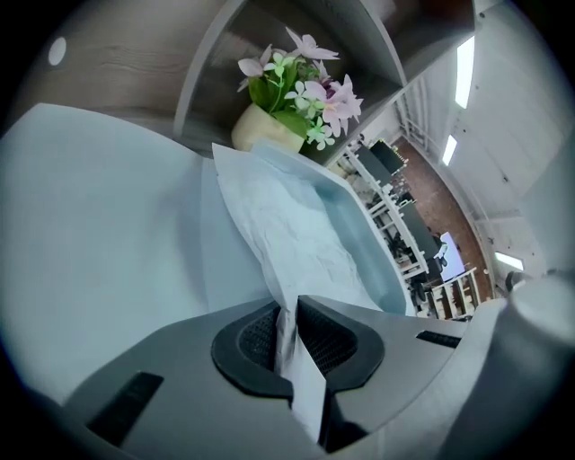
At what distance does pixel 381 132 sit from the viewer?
3434mm

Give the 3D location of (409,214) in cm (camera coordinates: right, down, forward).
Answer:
(165.5, -18.4, 155.0)

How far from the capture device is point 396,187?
71.38 inches

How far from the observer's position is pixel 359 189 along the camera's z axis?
2389 millimetres

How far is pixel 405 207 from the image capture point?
157.6 centimetres

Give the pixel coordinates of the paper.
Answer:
(292,228)

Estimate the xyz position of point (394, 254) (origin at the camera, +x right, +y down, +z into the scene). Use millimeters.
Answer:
(2889, 767, 3218)

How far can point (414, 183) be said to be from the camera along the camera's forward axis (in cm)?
334.1

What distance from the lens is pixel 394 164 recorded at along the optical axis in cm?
170.7

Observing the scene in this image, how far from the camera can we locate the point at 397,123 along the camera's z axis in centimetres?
316.9

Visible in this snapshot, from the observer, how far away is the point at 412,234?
1.524 meters
